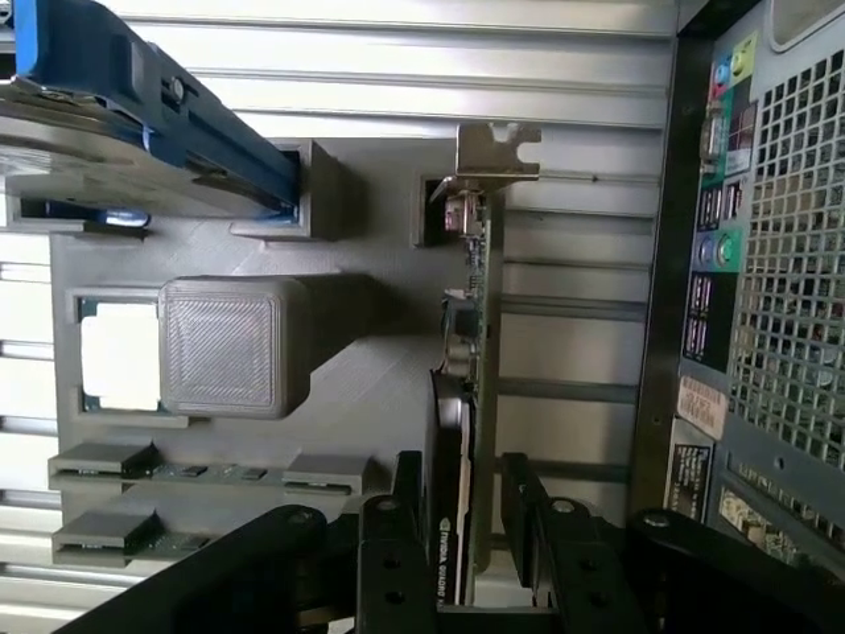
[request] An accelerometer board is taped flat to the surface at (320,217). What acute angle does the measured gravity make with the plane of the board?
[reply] 7 degrees
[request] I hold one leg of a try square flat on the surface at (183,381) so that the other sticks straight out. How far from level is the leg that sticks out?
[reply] 83 degrees
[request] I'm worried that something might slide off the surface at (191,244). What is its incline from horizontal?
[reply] 0 degrees
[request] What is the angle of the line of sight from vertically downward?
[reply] 4 degrees
